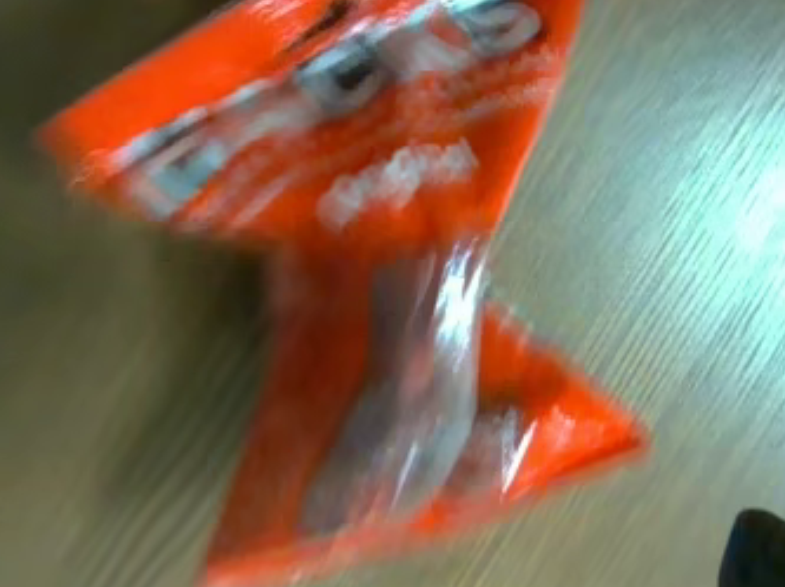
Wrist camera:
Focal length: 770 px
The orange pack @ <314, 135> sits 9 cm from the gripper's fingertips.
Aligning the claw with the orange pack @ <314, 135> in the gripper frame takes 1 cm to the left and 3 cm up.
